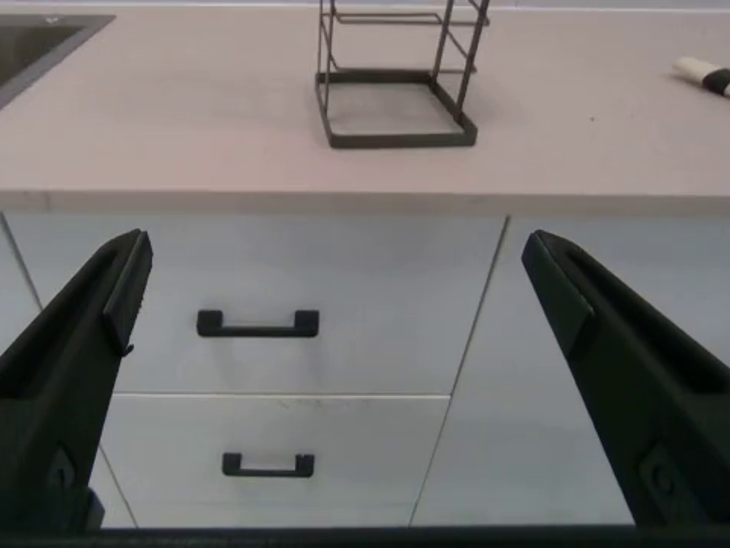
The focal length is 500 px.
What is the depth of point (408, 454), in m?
0.551
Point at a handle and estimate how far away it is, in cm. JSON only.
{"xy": [234, 471], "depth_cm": 54.5}
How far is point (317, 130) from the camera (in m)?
0.385
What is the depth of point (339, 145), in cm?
35.8
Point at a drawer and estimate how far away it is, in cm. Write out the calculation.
Location: (362, 439)
Endpoints: (110, 459), (429, 461)
Size in pixels = sqrt((429 - 110)^2 + (461 - 459)^2) = 319 px
Real size ≈ 35.9 cm
Distance from the camera = focal length * real size / size in pixels = 500 * 35.9 / 319 = 56.3 cm
